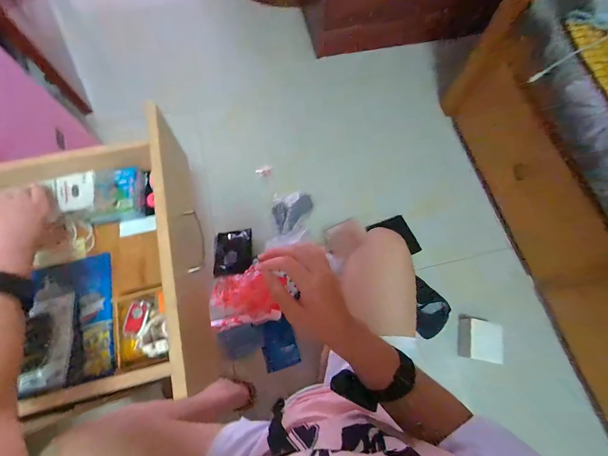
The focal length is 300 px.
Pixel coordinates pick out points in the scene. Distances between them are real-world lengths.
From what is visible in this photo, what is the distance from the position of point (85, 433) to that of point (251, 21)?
163.3cm

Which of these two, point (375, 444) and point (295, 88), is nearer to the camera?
point (375, 444)

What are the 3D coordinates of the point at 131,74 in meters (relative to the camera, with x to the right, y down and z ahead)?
(-0.967, -0.861, 1.678)

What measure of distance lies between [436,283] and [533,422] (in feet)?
1.33

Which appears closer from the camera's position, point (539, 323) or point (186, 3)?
point (539, 323)

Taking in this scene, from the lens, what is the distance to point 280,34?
1354 millimetres

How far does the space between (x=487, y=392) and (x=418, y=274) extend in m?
0.39

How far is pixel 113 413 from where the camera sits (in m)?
0.47

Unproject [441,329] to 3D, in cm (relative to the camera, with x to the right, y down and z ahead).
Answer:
(38.6, 28.4, 84.1)

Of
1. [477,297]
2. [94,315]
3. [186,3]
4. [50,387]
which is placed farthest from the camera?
[186,3]

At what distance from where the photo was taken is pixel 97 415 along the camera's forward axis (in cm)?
45.7

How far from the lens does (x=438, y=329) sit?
847 millimetres

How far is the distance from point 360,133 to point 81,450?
113.9cm

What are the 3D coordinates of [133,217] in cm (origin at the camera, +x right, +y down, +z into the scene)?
(-29.3, -1.9, 51.5)

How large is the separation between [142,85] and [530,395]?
7.086ft

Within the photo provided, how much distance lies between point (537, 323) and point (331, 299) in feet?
2.01

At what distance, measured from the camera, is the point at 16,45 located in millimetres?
902

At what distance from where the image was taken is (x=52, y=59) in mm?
1118

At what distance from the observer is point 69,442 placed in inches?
16.70

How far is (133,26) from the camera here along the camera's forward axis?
1.51 metres

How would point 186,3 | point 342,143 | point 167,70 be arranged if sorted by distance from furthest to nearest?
1. point 167,70
2. point 186,3
3. point 342,143

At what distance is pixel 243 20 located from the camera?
145.3 cm

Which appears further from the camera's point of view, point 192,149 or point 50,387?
point 192,149
